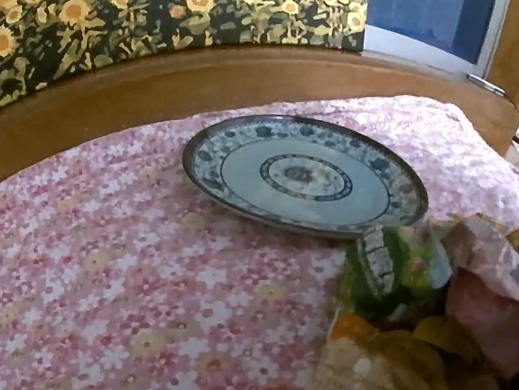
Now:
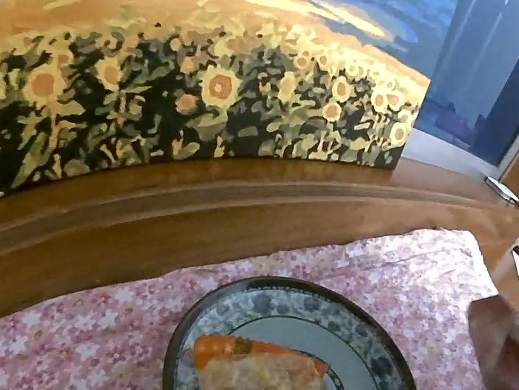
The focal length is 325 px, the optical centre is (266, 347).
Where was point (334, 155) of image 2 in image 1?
[303, 40]
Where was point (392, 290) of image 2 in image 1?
[382, 131]
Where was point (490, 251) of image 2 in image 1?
[489, 137]
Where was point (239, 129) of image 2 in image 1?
[220, 25]
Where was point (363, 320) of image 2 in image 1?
[356, 137]
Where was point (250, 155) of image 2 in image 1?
[234, 42]
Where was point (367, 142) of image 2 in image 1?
[329, 29]
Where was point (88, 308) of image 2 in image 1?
[118, 140]
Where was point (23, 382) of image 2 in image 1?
[62, 192]
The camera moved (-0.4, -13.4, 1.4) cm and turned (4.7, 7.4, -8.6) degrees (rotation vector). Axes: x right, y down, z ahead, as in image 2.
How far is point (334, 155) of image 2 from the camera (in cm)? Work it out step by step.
Match in image 1: (303, 40)
Lens distortion: too large to triangulate
Estimated depth: about 25.0 cm
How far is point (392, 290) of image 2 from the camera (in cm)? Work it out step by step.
Match in image 1: (382, 131)
Lens distortion: too large to triangulate
Estimated depth: about 29.4 cm
